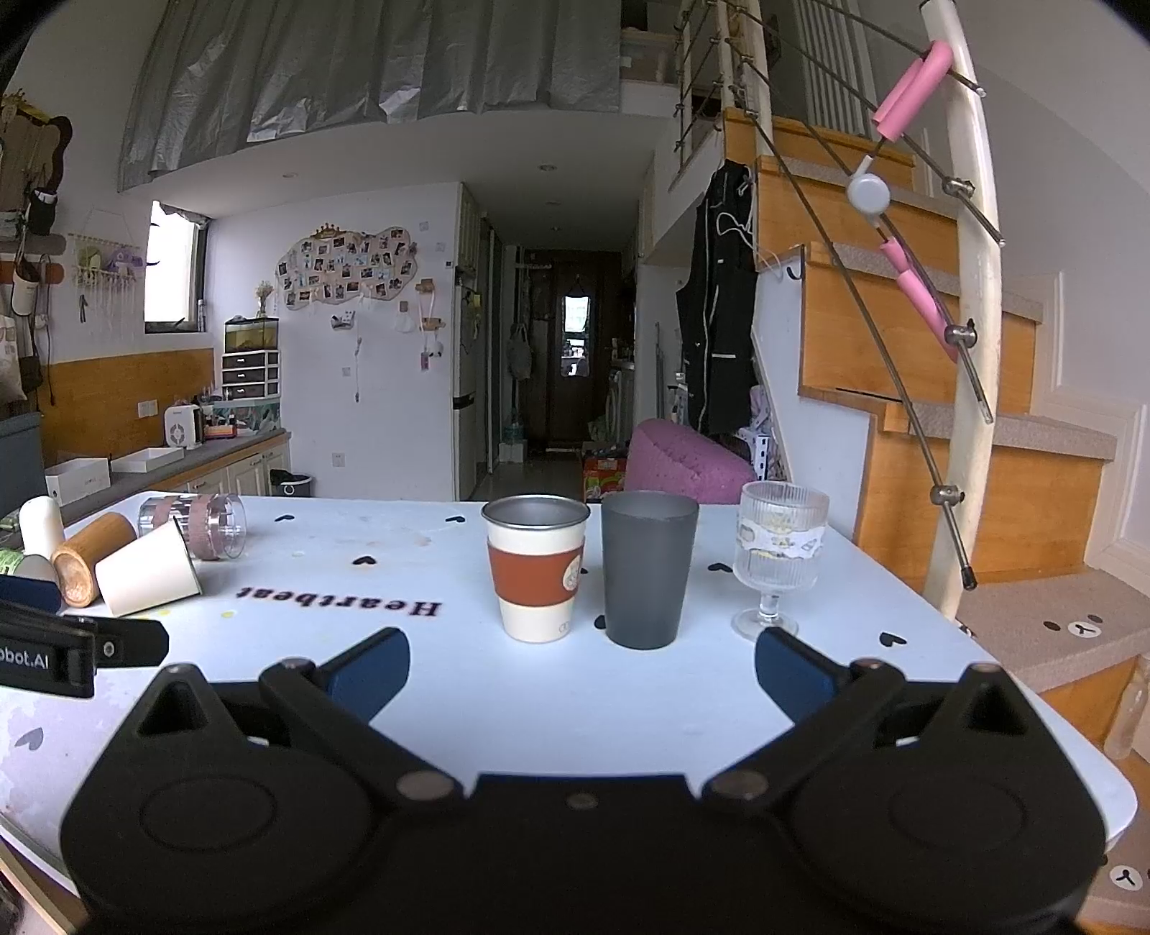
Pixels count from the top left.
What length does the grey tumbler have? 127 mm
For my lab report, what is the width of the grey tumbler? 65 mm
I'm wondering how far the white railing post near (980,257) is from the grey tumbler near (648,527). 455 mm
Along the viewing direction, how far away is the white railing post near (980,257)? 402 mm
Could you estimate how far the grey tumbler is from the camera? 379 mm
